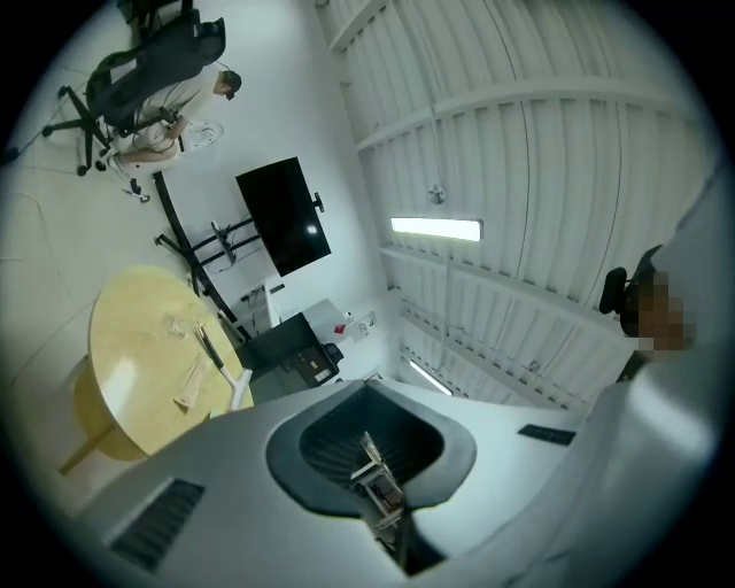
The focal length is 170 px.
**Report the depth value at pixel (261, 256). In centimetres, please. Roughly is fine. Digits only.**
297

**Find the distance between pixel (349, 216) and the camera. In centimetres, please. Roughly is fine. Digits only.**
387

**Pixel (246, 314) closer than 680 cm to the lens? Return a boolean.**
True

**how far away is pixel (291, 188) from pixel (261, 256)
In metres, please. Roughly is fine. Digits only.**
1.39

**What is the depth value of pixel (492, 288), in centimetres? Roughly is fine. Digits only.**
259

